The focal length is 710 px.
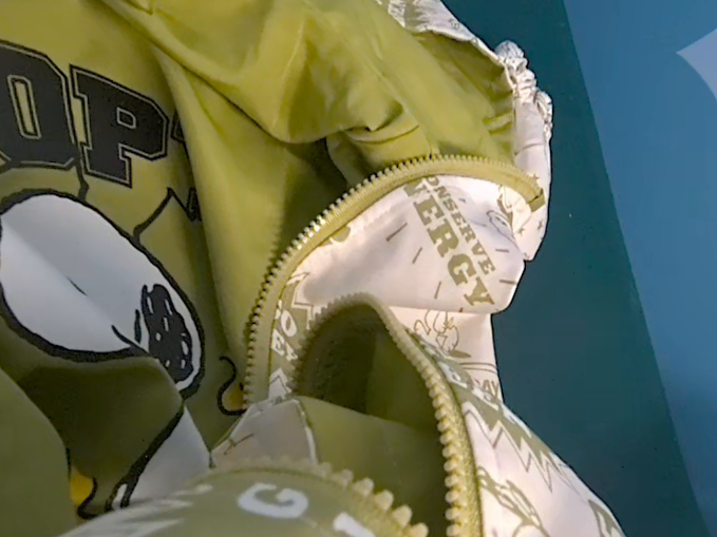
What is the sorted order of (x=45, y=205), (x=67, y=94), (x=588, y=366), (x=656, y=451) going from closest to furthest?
(x=45, y=205) → (x=67, y=94) → (x=588, y=366) → (x=656, y=451)

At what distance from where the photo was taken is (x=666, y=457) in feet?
1.965

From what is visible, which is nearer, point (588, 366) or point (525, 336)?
point (525, 336)

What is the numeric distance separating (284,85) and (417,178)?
6.5 centimetres

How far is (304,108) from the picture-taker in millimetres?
326

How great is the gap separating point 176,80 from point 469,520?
0.215 meters

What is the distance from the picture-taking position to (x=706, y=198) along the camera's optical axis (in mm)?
613

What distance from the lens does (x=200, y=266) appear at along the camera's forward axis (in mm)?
298

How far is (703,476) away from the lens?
2.056 feet

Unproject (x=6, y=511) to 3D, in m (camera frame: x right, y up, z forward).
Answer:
(-0.083, -0.055, 0.177)

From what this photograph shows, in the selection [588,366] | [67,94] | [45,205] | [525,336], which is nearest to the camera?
[45,205]

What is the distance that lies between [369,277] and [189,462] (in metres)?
0.109

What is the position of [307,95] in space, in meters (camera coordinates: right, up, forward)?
(-0.019, 0.064, 0.324)

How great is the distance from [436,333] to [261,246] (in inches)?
3.45

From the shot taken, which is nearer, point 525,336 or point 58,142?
point 58,142

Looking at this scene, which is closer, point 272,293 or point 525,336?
point 272,293

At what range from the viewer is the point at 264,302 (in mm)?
291

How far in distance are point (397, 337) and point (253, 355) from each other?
11.7 centimetres

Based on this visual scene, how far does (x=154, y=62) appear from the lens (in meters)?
0.309

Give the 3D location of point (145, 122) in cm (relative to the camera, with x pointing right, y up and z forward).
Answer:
(-7.9, 4.8, 30.0)

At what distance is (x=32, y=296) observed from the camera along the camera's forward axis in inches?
8.17

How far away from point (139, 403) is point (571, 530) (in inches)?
5.48

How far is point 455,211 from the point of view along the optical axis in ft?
1.006
